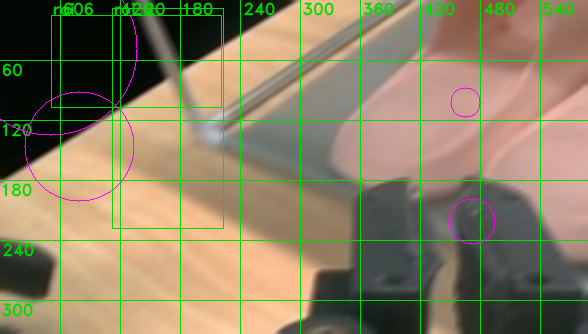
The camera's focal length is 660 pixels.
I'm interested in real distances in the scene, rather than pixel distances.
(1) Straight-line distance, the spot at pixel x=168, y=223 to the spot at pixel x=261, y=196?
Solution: 5.7cm
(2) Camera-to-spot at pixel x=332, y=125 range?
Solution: 42.1cm
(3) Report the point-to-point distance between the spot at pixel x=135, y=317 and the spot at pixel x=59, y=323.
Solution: 4.5cm
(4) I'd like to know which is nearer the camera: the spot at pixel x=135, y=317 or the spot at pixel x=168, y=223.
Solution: the spot at pixel x=135, y=317
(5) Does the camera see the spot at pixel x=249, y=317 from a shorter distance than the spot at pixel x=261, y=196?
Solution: yes
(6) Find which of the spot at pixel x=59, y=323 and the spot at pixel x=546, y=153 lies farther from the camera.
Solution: the spot at pixel x=59, y=323
